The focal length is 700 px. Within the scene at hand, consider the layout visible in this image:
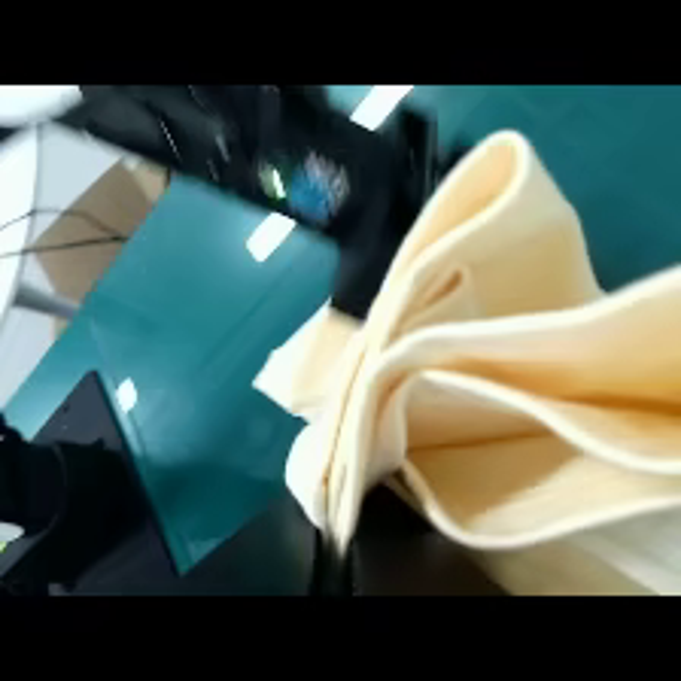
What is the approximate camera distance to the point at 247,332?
0.608 meters

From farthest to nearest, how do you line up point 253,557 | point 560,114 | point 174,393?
point 174,393, point 560,114, point 253,557

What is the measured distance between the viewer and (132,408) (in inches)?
27.25

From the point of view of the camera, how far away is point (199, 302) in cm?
65.9

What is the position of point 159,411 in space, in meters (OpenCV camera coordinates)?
(-0.130, 0.032, 0.665)

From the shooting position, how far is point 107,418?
712mm

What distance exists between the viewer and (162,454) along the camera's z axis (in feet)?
2.126

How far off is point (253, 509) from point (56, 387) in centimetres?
34.2

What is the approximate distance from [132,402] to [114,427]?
33 millimetres

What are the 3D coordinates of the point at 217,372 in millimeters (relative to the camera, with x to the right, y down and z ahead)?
(-70, -5, 624)

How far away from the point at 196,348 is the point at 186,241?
0.380ft

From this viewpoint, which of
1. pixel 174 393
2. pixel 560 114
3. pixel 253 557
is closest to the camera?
pixel 253 557

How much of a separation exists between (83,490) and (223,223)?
280mm

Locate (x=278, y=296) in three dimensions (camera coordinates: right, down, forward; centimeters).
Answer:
(-1.5, -7.0, 59.2)

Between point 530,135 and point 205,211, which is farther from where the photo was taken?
point 205,211

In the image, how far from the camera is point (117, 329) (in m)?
0.736

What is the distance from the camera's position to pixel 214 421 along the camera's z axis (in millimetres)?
613

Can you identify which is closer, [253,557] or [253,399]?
[253,557]

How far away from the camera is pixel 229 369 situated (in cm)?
61.4

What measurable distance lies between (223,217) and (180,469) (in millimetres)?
240

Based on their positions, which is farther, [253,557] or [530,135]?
[530,135]

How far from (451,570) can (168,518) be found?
543mm

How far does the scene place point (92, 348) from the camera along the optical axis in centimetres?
75.9
